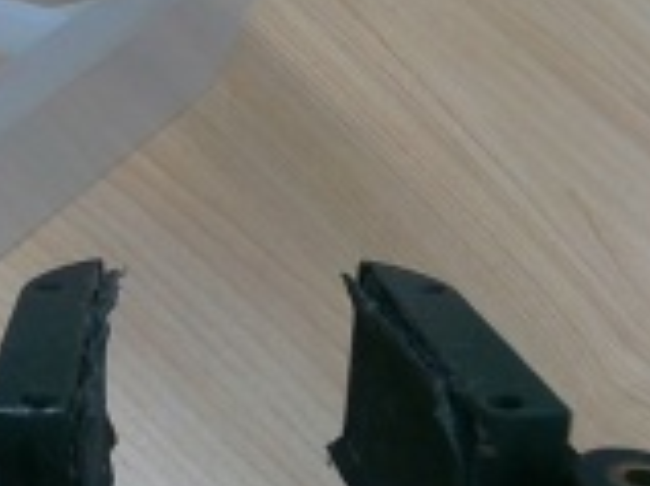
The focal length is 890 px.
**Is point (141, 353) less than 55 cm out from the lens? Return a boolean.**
true

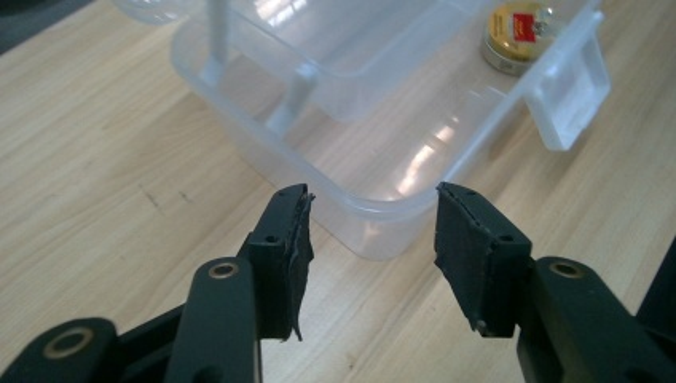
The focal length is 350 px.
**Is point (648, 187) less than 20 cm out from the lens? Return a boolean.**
false

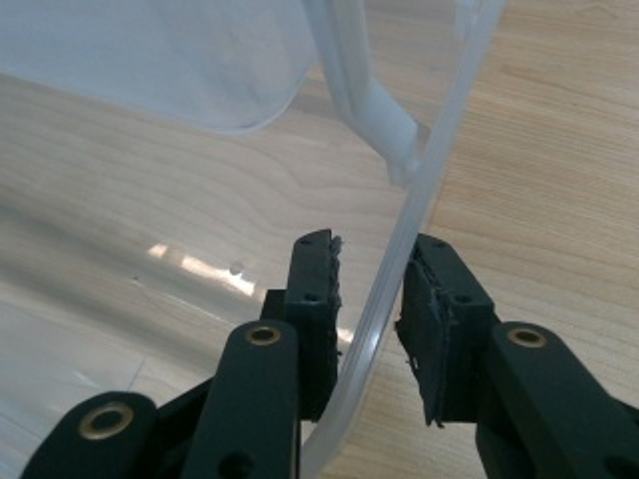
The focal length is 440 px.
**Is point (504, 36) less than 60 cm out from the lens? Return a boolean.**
true

